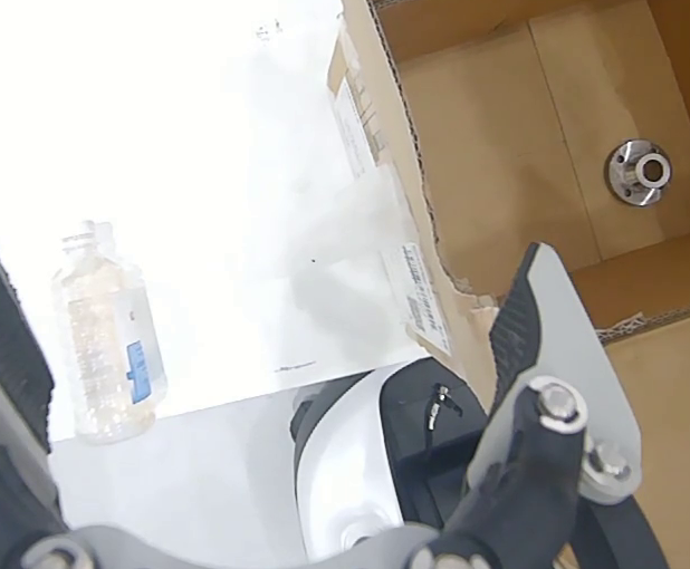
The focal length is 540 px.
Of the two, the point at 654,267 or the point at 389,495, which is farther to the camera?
the point at 389,495

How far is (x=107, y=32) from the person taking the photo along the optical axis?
431 millimetres

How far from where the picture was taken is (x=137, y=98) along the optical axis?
442mm

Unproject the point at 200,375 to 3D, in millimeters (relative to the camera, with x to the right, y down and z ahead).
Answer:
(-129, 82, 476)

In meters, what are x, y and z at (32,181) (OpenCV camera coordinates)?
(-0.279, -0.091, 0.437)

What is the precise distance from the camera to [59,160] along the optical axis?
1.438 feet

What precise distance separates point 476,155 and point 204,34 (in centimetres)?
26.3

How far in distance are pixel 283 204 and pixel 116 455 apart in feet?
2.75

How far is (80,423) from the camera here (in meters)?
0.45

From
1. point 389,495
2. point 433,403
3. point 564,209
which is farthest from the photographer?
point 433,403

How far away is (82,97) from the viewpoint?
17.11 inches

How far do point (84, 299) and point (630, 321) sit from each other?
1.349 feet

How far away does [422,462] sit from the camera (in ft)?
2.96

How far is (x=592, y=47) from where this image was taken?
479mm

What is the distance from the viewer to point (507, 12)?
0.42 meters

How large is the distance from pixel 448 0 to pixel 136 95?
273mm

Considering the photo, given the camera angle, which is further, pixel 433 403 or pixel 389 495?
pixel 433 403
